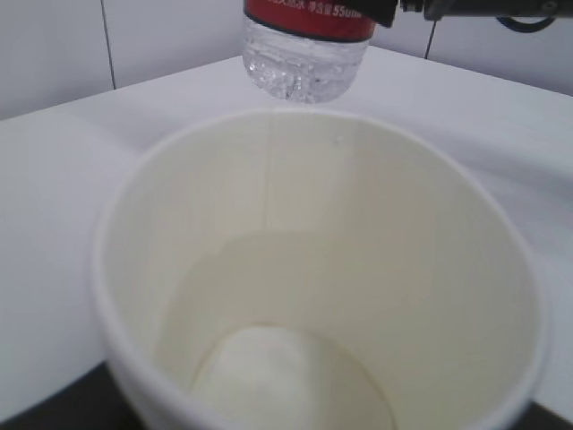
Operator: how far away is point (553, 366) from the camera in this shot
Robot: 19.8 cm.
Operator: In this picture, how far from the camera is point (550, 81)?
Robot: 58.1 cm.
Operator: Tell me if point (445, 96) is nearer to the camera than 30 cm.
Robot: No.
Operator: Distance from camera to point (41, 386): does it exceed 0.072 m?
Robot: Yes.
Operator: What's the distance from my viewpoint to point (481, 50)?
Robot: 61.6 cm.
